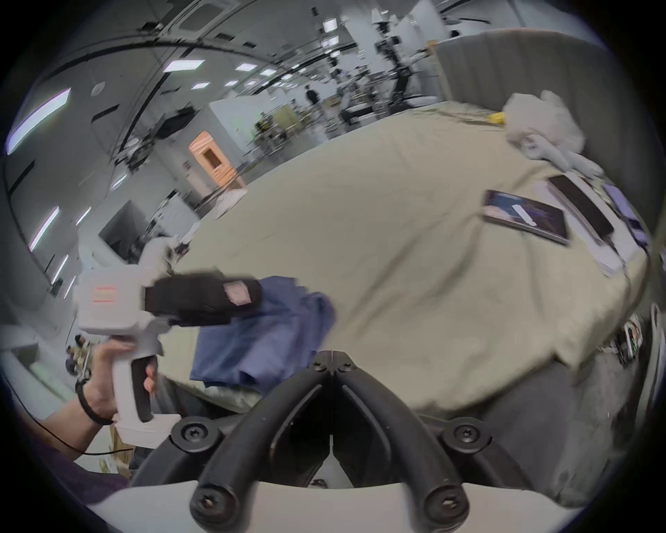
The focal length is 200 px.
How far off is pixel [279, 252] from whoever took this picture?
39.7 centimeters

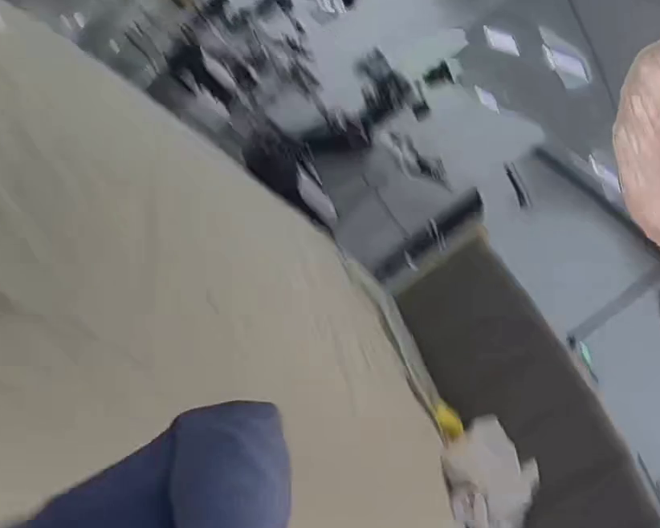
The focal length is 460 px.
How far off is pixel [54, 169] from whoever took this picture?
43.4 centimeters

